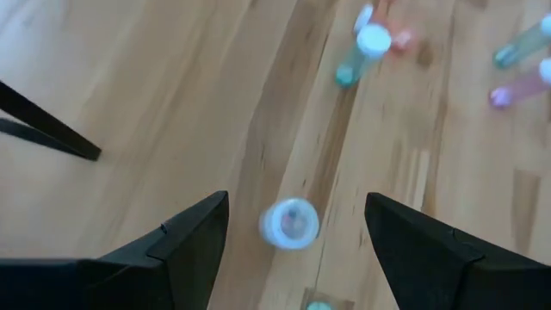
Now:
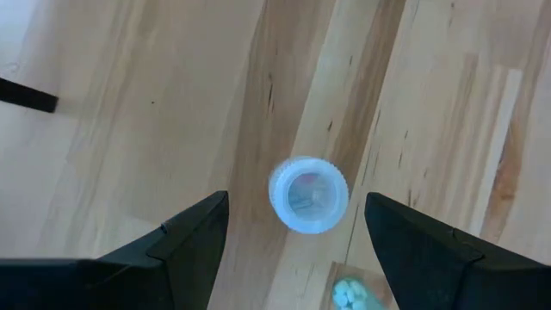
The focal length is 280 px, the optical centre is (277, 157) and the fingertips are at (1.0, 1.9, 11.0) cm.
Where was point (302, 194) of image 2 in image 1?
[285, 227]
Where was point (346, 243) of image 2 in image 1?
[316, 271]
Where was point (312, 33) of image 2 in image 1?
[293, 117]
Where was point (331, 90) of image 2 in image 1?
[304, 159]
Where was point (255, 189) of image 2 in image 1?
[248, 227]
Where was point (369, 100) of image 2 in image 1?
[331, 167]
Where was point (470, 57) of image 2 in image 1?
[396, 141]
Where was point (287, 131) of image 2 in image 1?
[273, 184]
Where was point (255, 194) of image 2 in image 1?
[248, 230]
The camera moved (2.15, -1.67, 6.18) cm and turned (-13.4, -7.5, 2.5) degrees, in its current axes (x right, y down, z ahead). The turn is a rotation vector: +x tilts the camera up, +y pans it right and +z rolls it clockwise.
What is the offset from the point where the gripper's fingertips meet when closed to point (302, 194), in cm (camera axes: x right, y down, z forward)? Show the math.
Match in image 1: (285, 227)
Lens distortion: small
Without the rotation = (285, 227) rotated by (13.4, 7.5, -2.5) degrees = (323, 159)
Parallax in y = 159 − 194 = -35 px
Pixels from centre = 159 − 157 = 2 px
Depth = (focal length × move down − pixels from centre × move ahead) ÷ parallax = (280 × (-1.67) − 2 × 6.18) ÷ (-35) = (-467.6 − 12.36) ÷ (-35) = -479.96 ÷ (-35) = 13.7 cm
Right of the camera = (x − centre x) × depth ÷ focal length = (302 − 277) × 13.7 ÷ 280 = 1.2 cm
Down from the camera = (y − centre y) × depth ÷ focal length = (194 − 157) × 13.7 ÷ 280 = 1.8 cm
Offset = (right, down, depth) − fingertips = (1.2, 1.8, 13.7) − (1.0, 1.9, 11.0) = (0.2, -0.1, 2.7) cm
Between the fingers? no
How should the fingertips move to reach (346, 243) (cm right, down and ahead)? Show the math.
Match in image 1: (316, 271)
Lens distortion: small
Without the rotation = (316, 271) rotated by (13.4, 7.5, -2.5) degrees = (354, 200)
Parallax in y = 200 − 243 = -43 px
Pixels from centre = 200 − 157 = 43 px
Depth = (focal length × move down − pixels from centre × move ahead) ÷ parallax = (280 × (-1.67) − 43 × 6.18) ÷ (-43) = (-467.6 − 265.74) ÷ (-43) = -733.34 ÷ (-43) = 17.1 cm
Right of the camera = (x − centre x) × depth ÷ focal length = (346 − 277) × 17.1 ÷ 280 = 4.2 cm
Down from the camera = (y − centre y) × depth ÷ focal length = (243 − 157) × 17.1 ÷ 280 = 5.3 cm
Offset = (right, down, depth) − fingertips = (4.2, 5.3, 17.1) − (1.0, 1.9, 11.0) = (3.2, 3.4, 6.1) cm
Between the fingers? no
